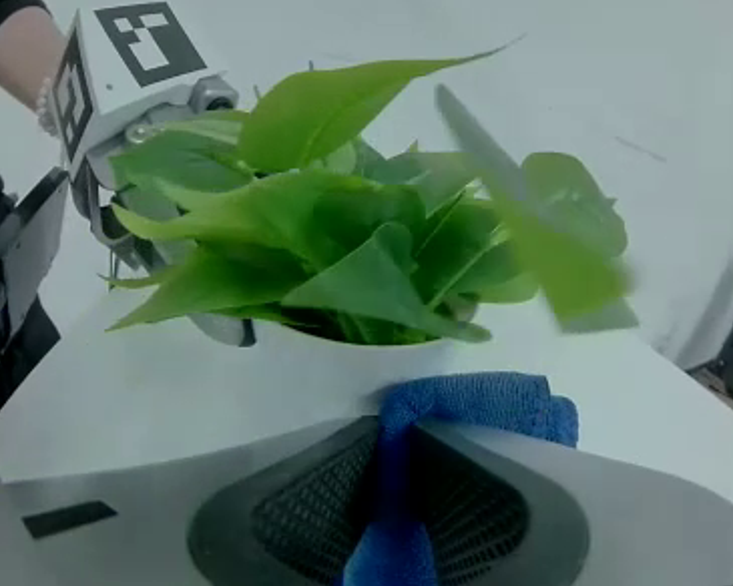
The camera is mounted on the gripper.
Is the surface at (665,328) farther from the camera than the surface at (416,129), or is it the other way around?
the surface at (665,328)
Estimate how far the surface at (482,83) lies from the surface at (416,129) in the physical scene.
0.173 m
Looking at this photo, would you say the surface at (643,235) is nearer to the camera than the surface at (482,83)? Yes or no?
no
